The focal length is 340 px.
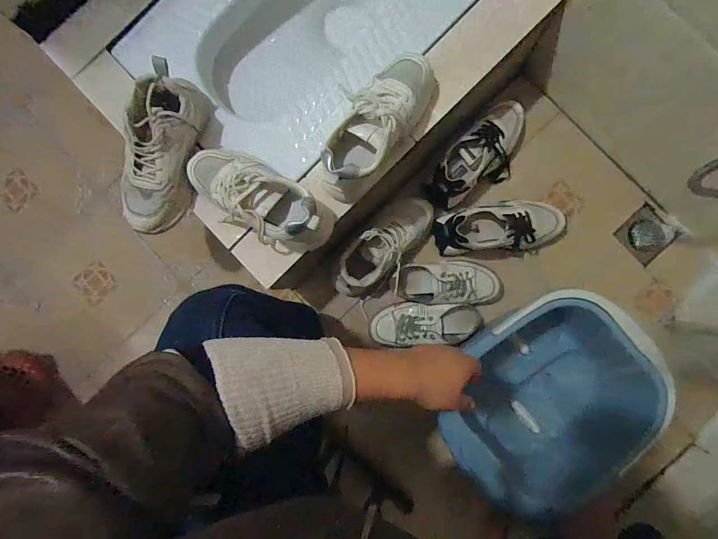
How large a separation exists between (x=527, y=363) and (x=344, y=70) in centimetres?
70.1

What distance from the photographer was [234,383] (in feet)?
0.845

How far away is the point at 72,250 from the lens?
38.21 inches

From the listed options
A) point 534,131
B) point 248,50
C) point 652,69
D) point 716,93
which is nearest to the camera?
point 716,93

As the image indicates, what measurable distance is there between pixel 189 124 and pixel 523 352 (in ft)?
2.565

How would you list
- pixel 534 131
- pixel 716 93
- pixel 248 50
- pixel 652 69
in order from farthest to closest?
pixel 534 131
pixel 248 50
pixel 652 69
pixel 716 93

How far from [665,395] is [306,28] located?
0.979m

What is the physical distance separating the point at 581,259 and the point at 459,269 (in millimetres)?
322

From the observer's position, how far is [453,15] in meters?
0.608

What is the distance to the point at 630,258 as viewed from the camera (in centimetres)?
77.3

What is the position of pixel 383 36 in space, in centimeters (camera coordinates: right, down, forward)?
(4.4, -41.7, 61.3)

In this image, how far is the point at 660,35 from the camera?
529 mm

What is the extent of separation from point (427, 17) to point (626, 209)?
1.933 feet

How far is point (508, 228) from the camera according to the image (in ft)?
2.301

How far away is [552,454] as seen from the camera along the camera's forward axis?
0.700 m

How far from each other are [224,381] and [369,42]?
0.617m

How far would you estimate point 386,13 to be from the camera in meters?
0.615

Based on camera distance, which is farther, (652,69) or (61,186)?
(61,186)

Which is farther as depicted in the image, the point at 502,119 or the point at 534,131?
the point at 534,131

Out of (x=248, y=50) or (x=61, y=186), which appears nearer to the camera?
(x=248, y=50)

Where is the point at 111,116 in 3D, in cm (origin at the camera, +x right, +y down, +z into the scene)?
(-47.5, -29.3, 65.6)

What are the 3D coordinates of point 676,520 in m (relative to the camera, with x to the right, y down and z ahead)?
(0.601, 0.476, 0.647)

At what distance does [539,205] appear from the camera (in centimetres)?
70.4
